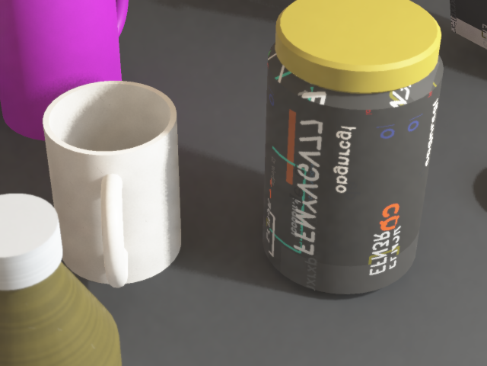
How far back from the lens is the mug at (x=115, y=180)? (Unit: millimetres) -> 489 mm.
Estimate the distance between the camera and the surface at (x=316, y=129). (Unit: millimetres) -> 470 mm.
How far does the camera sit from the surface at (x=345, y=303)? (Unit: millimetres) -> 530 mm.
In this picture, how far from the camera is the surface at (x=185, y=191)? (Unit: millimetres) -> 604 mm.
